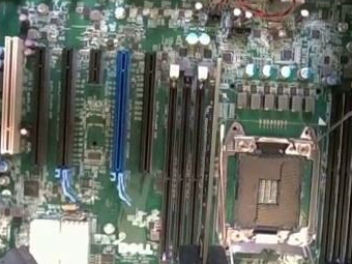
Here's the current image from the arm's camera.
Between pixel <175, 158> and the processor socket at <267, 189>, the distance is 0.074 meters.
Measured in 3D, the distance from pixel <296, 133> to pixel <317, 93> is 0.034 meters.
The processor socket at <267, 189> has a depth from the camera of 0.313 meters.
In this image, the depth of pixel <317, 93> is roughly 0.312 meters.
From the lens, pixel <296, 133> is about 0.314 meters away.
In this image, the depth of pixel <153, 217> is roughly 0.311 meters.
